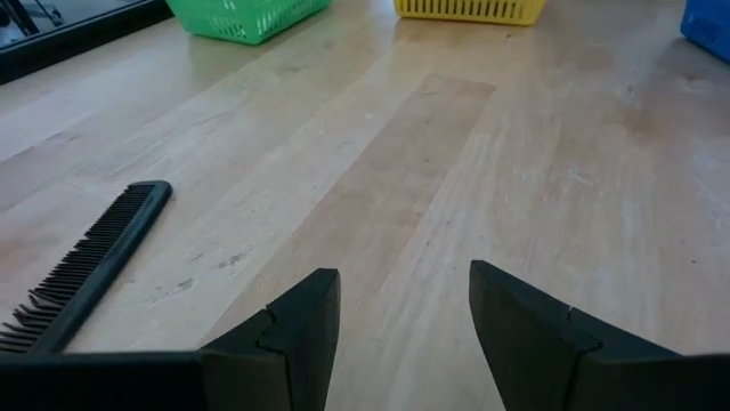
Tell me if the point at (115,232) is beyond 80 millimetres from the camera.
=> yes
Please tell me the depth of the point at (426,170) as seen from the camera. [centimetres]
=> 19.2 centimetres
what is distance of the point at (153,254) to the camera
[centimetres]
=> 16.0 centimetres
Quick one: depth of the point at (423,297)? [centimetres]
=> 13.9 centimetres
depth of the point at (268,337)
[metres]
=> 0.064 metres
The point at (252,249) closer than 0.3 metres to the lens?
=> yes
